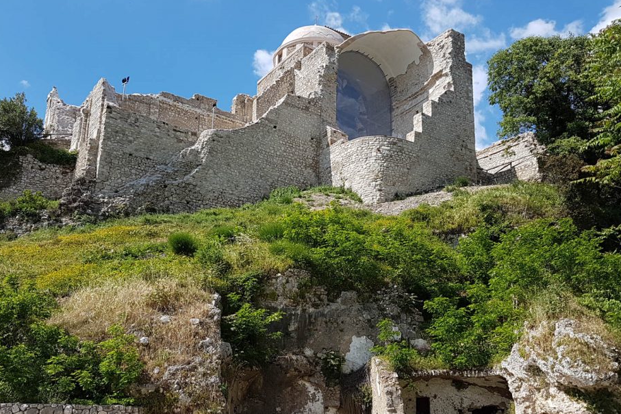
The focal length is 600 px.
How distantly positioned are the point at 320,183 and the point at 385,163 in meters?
3.66

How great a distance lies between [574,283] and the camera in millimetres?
12598

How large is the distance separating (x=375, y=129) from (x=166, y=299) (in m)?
22.7

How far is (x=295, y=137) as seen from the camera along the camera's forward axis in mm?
26914

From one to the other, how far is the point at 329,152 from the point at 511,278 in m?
14.5

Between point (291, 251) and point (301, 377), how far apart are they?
3190 mm

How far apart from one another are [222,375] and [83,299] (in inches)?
133

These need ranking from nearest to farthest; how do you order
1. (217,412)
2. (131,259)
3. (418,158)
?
(217,412)
(131,259)
(418,158)

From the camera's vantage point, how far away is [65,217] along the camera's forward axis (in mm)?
20526

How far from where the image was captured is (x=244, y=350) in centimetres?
1238

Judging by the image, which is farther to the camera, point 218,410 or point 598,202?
point 598,202

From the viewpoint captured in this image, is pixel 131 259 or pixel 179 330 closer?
pixel 179 330

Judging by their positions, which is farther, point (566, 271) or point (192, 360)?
point (566, 271)

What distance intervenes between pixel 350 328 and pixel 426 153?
45.4 ft

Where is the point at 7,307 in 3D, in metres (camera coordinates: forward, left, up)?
(10.53, 5.49, -1.82)

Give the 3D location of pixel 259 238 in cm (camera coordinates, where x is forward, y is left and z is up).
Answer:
(1645, 140, -87)

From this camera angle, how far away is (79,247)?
17.1 meters

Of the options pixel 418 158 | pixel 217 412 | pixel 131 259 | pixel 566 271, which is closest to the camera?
pixel 217 412

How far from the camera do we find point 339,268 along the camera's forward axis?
1485 centimetres

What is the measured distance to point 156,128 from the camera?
2418 cm

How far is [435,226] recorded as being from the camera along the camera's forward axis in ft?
62.4

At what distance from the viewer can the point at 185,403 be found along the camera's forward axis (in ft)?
33.5

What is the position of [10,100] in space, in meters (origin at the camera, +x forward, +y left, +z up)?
(27.14, 13.85, 4.91)
